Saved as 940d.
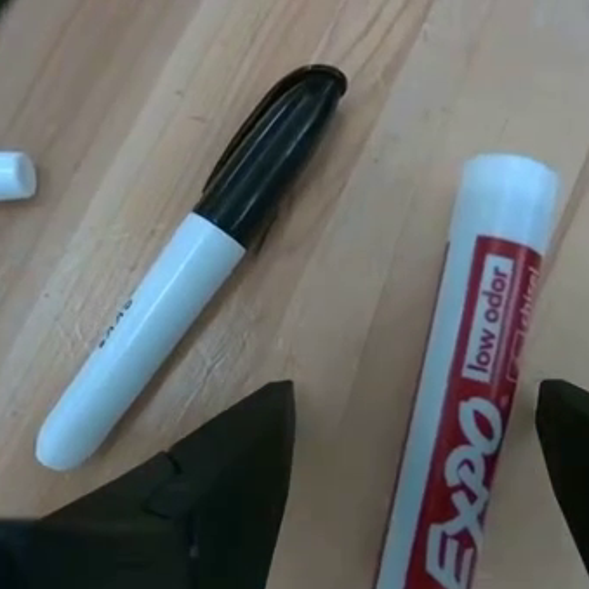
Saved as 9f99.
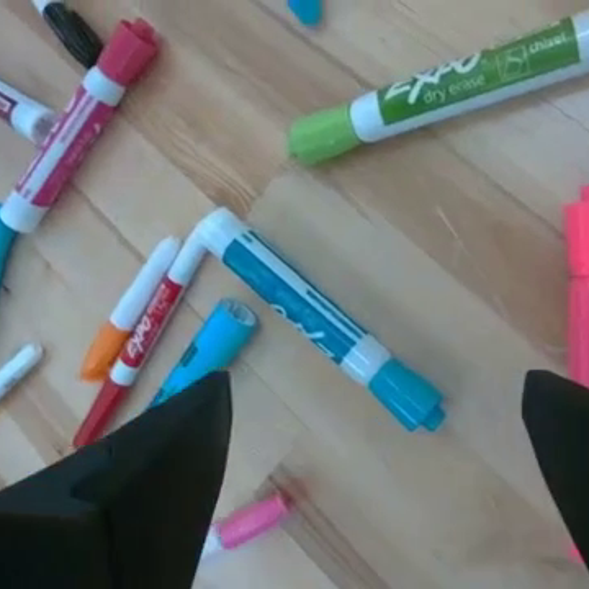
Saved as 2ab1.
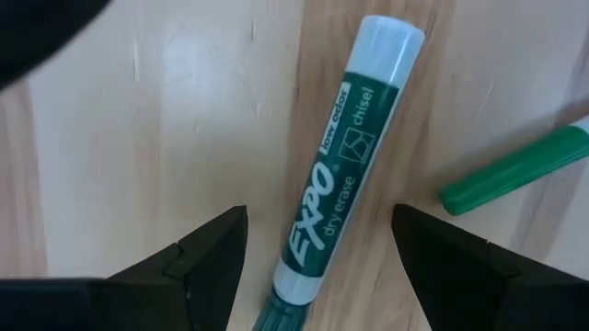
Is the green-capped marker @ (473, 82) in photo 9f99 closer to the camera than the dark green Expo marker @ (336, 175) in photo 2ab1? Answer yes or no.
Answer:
no
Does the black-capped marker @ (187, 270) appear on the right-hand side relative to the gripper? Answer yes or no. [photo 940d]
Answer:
no
